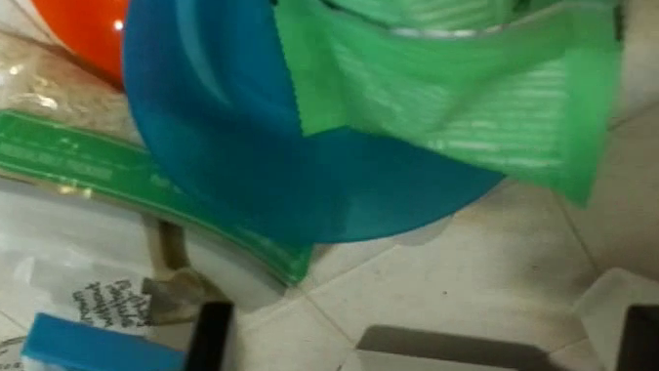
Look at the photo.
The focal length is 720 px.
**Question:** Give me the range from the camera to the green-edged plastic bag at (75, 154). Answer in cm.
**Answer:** ~20.9 centimetres.

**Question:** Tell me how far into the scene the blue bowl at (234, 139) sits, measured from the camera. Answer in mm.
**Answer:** ~241 millimetres.

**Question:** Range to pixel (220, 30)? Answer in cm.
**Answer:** ~23.2 centimetres.

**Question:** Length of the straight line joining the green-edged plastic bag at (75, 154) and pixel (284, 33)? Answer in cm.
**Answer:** ~7.4 centimetres.

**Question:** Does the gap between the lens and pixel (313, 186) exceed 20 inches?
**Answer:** No.

